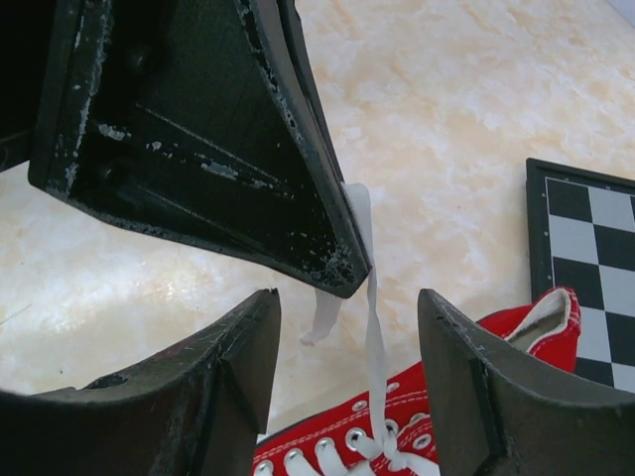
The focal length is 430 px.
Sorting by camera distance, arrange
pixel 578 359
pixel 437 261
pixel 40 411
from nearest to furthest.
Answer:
pixel 40 411
pixel 578 359
pixel 437 261

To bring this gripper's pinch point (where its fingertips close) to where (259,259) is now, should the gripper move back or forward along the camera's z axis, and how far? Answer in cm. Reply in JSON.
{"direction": "back", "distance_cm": 2.6}

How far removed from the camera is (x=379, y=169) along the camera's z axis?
347 mm

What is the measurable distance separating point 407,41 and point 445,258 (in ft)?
0.79

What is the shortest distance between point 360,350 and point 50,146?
21.9 cm

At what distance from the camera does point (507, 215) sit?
0.33 metres

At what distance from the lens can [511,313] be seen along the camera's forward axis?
22.0 cm

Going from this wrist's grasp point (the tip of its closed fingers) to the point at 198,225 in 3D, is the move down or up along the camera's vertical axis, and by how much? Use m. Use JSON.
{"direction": "up", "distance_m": 0.025}

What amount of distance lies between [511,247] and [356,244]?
24.2 cm

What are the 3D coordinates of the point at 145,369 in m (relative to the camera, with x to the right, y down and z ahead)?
(-0.032, 0.025, 0.084)

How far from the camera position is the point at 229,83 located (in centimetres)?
9.8

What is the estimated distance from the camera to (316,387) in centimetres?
26.5

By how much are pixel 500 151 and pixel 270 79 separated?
0.32m

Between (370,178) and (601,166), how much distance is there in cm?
21.5

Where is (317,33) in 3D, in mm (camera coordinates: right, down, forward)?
(1, -200, 419)

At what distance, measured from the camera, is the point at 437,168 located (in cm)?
35.0

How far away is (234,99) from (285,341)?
203mm

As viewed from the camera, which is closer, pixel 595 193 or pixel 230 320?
pixel 230 320

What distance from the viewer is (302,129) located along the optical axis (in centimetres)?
10.2

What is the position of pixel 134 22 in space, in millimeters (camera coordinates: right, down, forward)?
(-37, -44, 91)

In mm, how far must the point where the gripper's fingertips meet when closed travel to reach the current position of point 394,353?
145

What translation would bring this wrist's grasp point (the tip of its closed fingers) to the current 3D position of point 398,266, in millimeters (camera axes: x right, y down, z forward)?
(49, -1, 158)

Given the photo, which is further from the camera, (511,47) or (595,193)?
(511,47)

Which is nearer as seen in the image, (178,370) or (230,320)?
(178,370)

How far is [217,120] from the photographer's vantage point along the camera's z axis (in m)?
0.10

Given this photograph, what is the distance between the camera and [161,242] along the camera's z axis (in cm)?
30.7

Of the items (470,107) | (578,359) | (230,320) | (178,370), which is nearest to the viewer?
(178,370)
